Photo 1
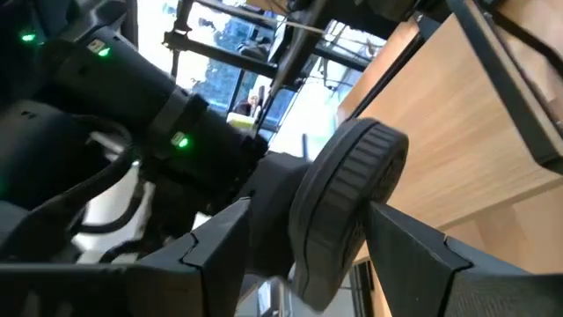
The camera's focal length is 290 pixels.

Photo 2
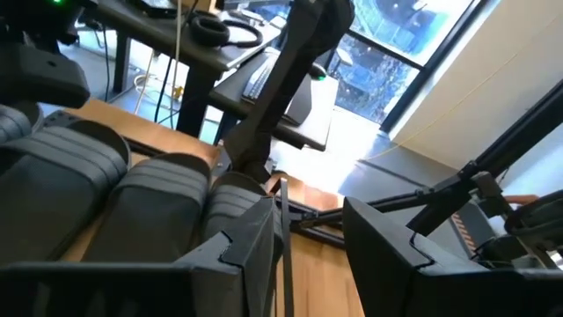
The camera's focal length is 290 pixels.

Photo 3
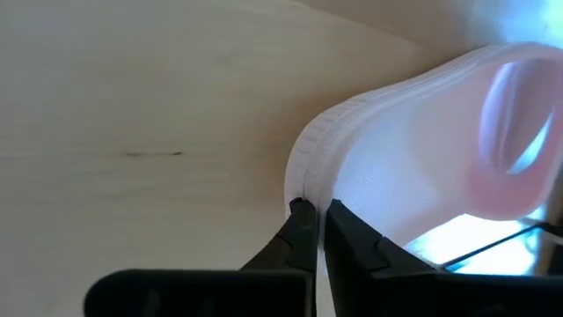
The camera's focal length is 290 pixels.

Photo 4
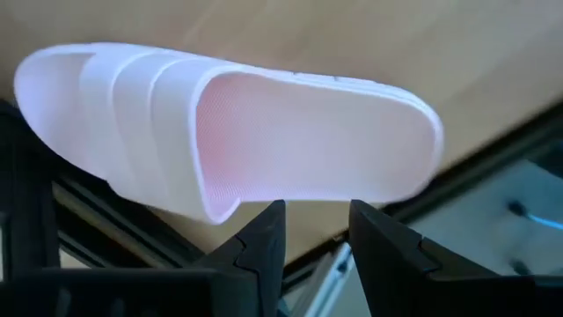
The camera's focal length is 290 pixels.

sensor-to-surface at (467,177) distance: 0.221 m
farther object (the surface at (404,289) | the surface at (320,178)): The surface at (320,178)
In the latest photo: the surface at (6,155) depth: 0.184 m
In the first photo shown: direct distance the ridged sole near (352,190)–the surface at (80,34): 0.156 m
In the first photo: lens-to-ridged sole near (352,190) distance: 0.113 m
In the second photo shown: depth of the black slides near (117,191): 0.292 m
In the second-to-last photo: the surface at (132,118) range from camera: 0.111 m
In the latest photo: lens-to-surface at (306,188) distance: 0.201 m
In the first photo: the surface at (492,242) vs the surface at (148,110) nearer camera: The surface at (148,110)
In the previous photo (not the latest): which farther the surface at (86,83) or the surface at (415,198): The surface at (415,198)
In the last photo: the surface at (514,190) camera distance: 0.227 m
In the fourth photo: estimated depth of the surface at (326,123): 0.182 m
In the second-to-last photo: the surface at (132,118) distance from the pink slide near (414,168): 0.160 m
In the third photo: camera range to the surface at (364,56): 0.159 m
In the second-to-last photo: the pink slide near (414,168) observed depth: 0.181 m
